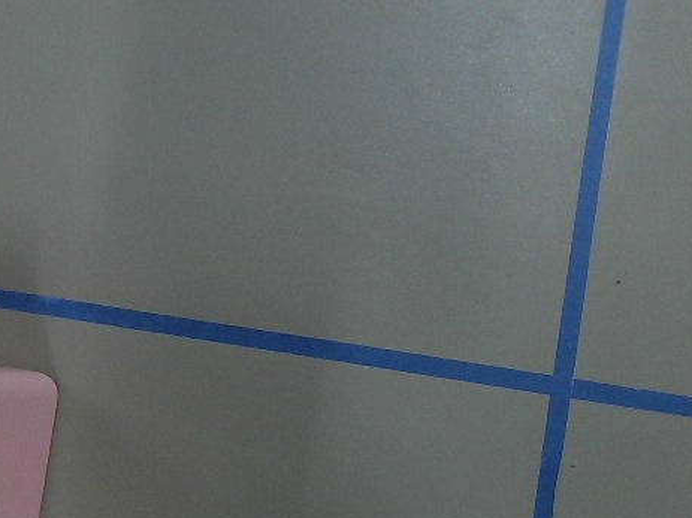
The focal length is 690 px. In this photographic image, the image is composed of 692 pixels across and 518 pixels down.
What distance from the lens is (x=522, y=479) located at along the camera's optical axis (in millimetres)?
344

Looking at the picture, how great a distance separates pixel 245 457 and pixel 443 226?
15.6 centimetres

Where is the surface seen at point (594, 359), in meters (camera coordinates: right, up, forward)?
(0.125, -0.051, 0.350)

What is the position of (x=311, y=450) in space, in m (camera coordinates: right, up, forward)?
(-0.018, -0.098, 0.348)

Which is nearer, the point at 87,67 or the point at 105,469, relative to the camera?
the point at 105,469

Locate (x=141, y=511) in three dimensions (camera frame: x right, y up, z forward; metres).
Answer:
(-0.105, -0.129, 0.346)

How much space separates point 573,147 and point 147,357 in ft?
0.808

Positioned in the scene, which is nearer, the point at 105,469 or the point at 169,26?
the point at 105,469

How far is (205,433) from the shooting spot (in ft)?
1.147

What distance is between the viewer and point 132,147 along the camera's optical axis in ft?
1.203

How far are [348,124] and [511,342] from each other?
141 millimetres

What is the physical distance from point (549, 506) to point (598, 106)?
0.676ft

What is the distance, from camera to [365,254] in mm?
358

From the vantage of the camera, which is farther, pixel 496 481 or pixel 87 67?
pixel 87 67

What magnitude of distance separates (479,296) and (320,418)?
0.102m

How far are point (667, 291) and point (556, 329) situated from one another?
59mm

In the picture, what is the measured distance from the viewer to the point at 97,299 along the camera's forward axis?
35.8 centimetres

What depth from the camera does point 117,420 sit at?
35.1 cm

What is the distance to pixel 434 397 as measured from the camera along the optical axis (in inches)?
13.76

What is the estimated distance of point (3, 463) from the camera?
0.951 feet

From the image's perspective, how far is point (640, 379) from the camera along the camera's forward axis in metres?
0.349
